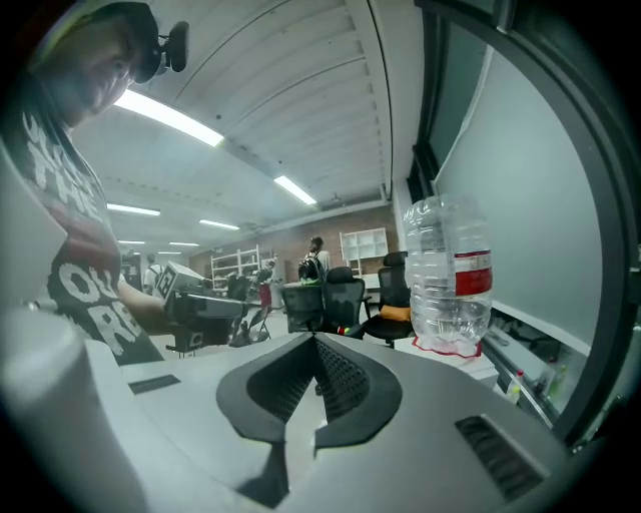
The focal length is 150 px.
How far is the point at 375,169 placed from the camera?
8.250 ft

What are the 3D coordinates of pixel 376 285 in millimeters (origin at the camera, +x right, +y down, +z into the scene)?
(1267, 632, 3376)

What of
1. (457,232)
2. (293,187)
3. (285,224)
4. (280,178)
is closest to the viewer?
(457,232)

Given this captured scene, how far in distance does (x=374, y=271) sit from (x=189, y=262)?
237.14 inches

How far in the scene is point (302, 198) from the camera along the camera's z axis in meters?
2.78

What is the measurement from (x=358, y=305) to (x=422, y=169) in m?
1.77

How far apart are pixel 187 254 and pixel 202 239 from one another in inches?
31.92

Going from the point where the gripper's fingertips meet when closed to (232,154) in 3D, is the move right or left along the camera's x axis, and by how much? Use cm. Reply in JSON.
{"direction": "left", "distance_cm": 110.4}

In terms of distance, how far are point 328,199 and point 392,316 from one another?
3062 millimetres

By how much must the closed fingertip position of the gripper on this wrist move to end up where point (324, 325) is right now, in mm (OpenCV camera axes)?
(38, 724, 1561)

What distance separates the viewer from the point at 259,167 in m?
1.97

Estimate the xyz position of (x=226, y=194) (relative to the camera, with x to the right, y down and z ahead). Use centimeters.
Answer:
(-193.8, -129.3, 269.7)

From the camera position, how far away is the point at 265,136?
5.102 ft

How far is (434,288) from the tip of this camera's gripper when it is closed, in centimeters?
37.2

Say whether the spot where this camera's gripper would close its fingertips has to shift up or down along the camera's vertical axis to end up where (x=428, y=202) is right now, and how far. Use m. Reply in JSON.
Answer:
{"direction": "up", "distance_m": 0.188}

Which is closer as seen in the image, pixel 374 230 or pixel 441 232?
pixel 441 232

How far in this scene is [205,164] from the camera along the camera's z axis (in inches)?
67.17

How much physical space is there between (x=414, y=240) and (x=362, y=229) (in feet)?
11.35

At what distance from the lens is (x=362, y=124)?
150.9 centimetres

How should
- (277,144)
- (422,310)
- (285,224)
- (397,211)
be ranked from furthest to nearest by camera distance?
(285,224) → (397,211) → (277,144) → (422,310)

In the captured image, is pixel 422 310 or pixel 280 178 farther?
pixel 280 178

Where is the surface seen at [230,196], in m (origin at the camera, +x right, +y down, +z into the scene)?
(-1.912, -1.289, 2.811)

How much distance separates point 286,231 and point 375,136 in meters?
3.41

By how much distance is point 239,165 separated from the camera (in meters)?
1.80

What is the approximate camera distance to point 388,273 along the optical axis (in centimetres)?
177.9

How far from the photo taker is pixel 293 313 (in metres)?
1.72

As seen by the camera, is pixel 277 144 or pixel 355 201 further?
pixel 355 201
